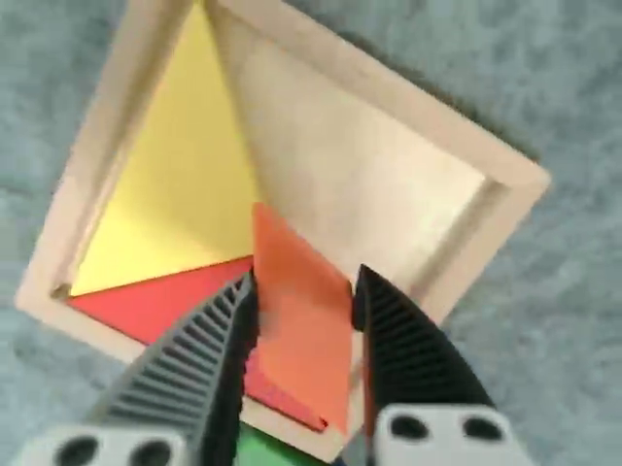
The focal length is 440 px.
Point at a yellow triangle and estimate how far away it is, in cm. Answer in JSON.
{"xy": [176, 217], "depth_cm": 13.3}
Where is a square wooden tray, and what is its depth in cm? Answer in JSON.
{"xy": [394, 184], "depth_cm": 13.2}
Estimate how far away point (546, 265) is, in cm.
14.1
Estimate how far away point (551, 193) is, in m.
0.133
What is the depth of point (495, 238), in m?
0.129
